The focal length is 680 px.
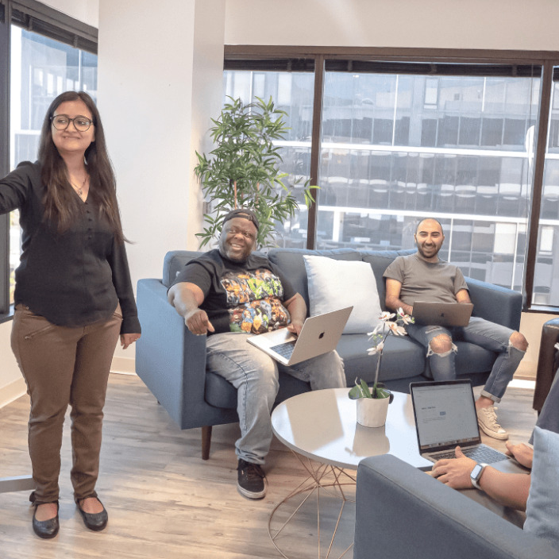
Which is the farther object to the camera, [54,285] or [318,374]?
[318,374]

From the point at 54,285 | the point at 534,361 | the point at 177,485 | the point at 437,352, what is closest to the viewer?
the point at 54,285

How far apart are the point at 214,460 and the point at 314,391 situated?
0.63 meters

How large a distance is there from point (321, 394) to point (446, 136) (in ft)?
9.21

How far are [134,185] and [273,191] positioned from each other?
3.59 feet

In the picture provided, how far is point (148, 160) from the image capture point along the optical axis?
166 inches

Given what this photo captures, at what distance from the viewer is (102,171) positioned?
2.38 meters

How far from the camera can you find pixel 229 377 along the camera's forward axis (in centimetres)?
299

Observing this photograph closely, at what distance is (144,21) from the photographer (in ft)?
13.5

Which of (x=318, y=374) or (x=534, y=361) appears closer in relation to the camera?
(x=318, y=374)

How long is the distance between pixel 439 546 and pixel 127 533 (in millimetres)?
1473

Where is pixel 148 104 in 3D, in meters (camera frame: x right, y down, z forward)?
(-0.80, -1.07, 4.17)

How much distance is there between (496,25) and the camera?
4.68 meters

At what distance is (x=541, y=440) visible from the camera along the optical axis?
1.38 m

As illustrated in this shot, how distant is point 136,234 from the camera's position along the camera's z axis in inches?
169

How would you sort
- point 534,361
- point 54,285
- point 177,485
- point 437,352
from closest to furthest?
point 54,285
point 177,485
point 437,352
point 534,361

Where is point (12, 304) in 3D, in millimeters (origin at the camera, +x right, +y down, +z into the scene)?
(-1522, 143, 3876)

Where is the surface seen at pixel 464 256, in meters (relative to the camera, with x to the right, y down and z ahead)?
(1.37, -0.17, 5.05)

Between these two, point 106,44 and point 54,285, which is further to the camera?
point 106,44

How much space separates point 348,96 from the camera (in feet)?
16.3

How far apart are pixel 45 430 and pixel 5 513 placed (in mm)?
440

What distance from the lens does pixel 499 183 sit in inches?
194

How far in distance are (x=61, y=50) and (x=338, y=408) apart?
2.93 meters
